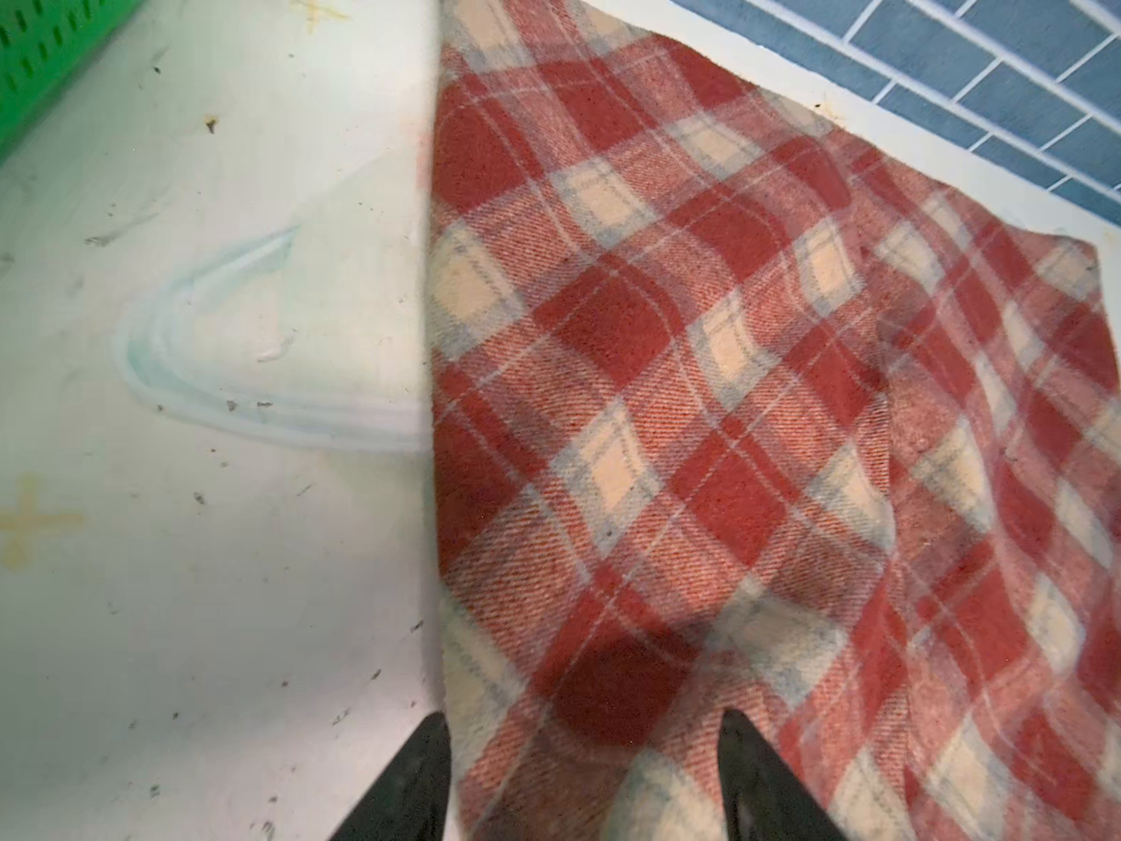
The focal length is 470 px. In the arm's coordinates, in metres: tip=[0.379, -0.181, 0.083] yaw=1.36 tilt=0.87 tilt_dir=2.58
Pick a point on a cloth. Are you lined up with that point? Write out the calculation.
Cloth: pixel (787, 497)
Spot straight below the gripper: (500, 695)
Error right in the image ~ 0.124 m
Error up in the image ~ 0.070 m
Image right, in the arm's axes = (cos(yaw), sin(yaw)) = (cos(1.36), sin(1.36)) = (0.209, 0.978)
Image up, in the arm's axes = (-sin(yaw), cos(yaw)) = (-0.978, 0.209)
Move = error right * image right + error up * image up = 0.124 * (0.209, 0.978) + 0.070 * (-0.978, 0.209) = (-0.043, 0.136) m
New position = tip + move = (0.379, -0.181) + (-0.043, 0.136) = (0.336, -0.045) m
Length of the move = sqrt((-0.043)**2 + 0.136**2) = 0.143 m
Lined up (within 0.02 m)? 0.143 >= 0.02, so no
